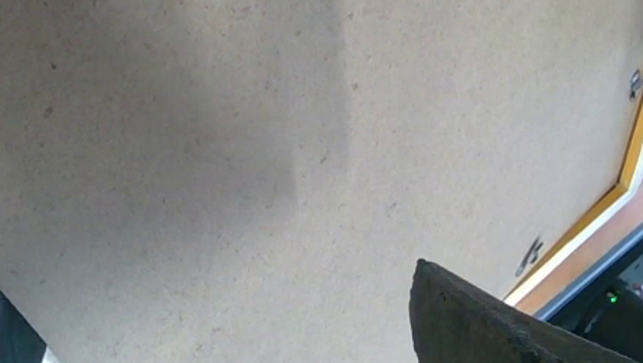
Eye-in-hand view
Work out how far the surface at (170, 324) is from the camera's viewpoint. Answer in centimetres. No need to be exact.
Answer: About 18 cm.
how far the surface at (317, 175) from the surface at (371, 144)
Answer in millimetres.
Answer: About 24 mm.
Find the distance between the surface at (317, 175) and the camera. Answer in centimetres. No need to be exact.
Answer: About 20 cm.
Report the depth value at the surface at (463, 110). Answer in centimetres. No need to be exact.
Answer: About 24 cm.
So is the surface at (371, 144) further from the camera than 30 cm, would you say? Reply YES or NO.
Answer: NO.
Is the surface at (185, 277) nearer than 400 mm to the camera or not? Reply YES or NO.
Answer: YES.
